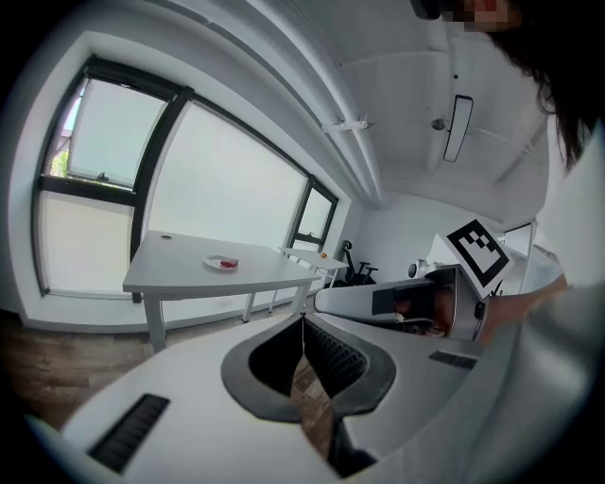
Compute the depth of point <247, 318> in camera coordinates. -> Roughly 1.21 m.
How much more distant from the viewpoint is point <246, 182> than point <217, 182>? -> Roughly 0.19 m.
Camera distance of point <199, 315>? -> Roughly 0.99 m.
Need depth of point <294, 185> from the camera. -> Roughly 1.61 m.
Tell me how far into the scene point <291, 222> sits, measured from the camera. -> Roughly 1.72 m.
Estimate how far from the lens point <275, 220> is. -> Roughly 1.54 m.
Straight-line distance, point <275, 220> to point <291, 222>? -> Roughly 0.25 m.
